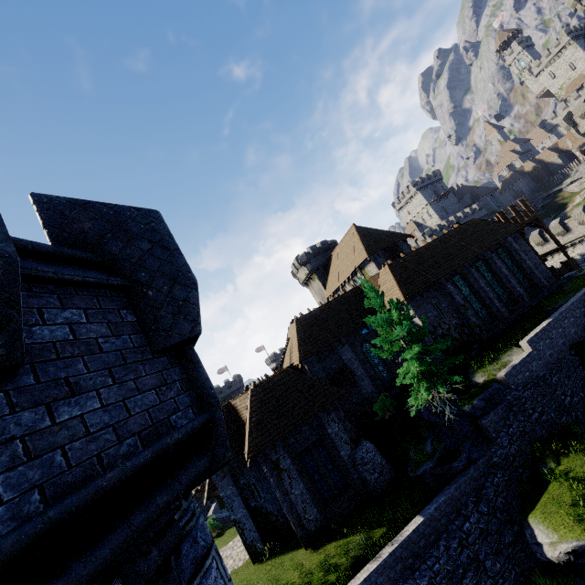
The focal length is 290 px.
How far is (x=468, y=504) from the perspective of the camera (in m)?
14.4

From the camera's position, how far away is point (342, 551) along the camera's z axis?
1478 centimetres

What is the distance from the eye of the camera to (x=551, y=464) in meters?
14.1

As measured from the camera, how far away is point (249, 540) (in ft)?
59.7

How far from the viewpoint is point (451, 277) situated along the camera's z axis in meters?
24.2

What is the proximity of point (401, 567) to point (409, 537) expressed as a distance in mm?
1196

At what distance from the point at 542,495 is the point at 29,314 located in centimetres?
1969

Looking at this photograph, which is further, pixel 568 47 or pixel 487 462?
pixel 568 47

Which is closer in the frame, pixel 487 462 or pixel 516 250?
pixel 487 462

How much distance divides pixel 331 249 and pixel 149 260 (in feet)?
159

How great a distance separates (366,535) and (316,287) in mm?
38114

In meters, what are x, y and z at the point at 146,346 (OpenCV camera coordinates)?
(-1.52, 0.57, 3.06)

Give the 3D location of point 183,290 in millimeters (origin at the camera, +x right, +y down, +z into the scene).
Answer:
(-1311, -27, 3510)

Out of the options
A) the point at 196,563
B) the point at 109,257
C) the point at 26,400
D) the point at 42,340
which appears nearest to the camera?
the point at 26,400

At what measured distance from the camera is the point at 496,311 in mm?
24141

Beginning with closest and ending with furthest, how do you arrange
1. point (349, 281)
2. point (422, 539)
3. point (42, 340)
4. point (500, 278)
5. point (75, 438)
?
point (75, 438) → point (42, 340) → point (422, 539) → point (500, 278) → point (349, 281)

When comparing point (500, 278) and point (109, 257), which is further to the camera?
point (500, 278)

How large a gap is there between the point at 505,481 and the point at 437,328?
10.4 m

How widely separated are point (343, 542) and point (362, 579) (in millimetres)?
2824

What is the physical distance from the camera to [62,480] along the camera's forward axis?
1.79 metres

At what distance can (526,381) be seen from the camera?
1742cm

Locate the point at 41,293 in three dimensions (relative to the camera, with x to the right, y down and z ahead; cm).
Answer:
(-203, 1, 236)

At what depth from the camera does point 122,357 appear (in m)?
2.70
